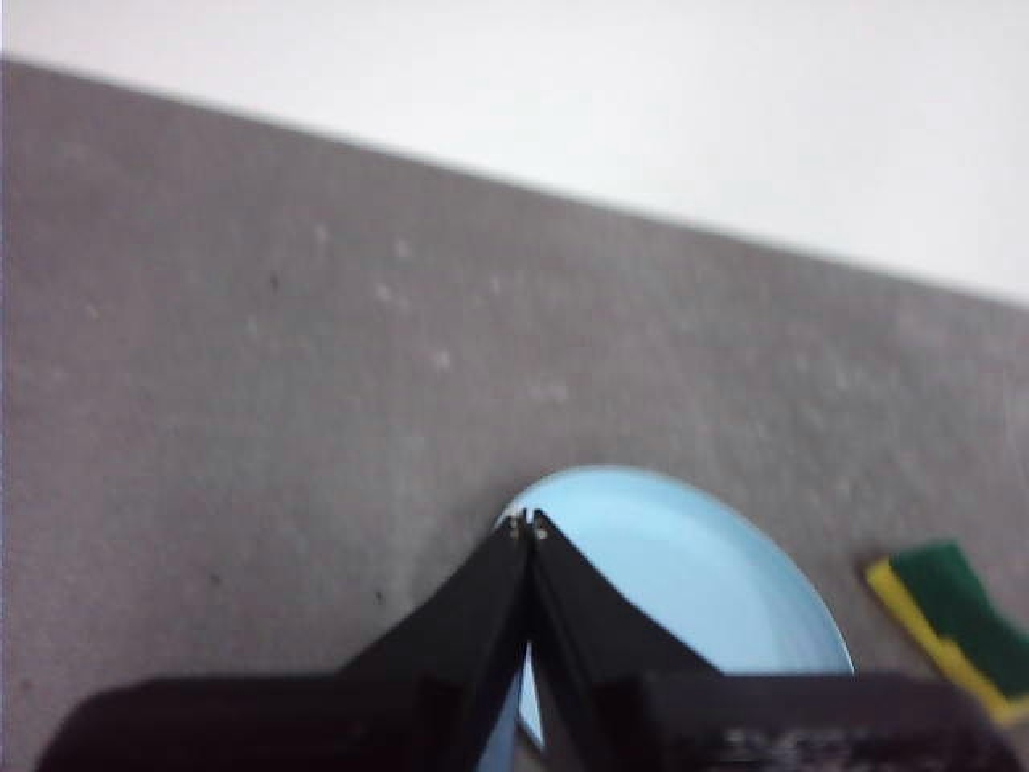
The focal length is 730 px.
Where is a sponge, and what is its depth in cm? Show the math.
Position in the image: (926, 586)
Endpoints: (930, 656), (993, 606)
Span in the image = sqrt((993 - 930)^2 + (656 - 606)^2) = 80 px
Real span ≈ 4.7 cm
Distance from the camera = focal length * real span / span in the image = 730 * 4.7 / 80 = 42.9 cm
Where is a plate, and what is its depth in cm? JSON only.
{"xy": [687, 562], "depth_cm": 42.7}
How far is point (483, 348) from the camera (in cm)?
53.2
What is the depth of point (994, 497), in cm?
61.5
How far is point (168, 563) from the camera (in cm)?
32.5
